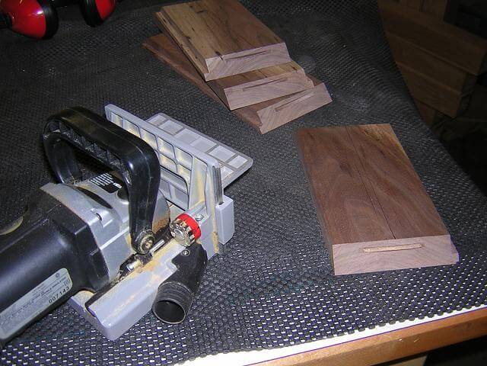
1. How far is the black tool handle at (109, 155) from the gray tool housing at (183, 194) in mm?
135 mm
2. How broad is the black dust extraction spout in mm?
30 mm
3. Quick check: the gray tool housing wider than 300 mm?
no
